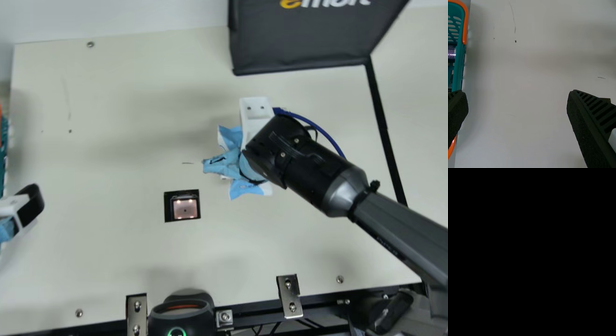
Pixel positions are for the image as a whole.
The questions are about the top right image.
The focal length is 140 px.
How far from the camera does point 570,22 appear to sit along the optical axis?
412 mm

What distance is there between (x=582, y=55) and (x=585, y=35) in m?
0.067

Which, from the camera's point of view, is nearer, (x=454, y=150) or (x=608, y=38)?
(x=454, y=150)

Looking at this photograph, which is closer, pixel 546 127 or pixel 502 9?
pixel 546 127

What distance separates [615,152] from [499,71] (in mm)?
315

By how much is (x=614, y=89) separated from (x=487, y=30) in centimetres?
38.5

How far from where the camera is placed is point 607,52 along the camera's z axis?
1.336 ft

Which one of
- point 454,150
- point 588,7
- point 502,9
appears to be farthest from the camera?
point 588,7

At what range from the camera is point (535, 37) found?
384 millimetres

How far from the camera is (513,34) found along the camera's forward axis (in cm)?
37.5

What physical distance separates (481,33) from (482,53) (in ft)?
0.190

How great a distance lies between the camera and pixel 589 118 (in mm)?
82

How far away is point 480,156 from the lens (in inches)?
11.74

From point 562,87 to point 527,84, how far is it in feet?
0.308

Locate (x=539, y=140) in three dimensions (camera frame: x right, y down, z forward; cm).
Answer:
(1.8, 13.3, 32.6)

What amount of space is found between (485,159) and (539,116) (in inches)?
6.04

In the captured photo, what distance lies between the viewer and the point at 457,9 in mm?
323

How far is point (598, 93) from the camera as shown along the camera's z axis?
376 mm

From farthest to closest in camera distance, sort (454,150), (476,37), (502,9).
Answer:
(502,9) → (476,37) → (454,150)

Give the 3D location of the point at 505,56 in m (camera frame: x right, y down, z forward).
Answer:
(-0.070, -0.072, 0.357)

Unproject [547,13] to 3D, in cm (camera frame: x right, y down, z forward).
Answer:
(4.8, -21.1, 40.8)

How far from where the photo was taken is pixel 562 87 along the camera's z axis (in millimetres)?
364

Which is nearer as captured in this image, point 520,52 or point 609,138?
point 609,138
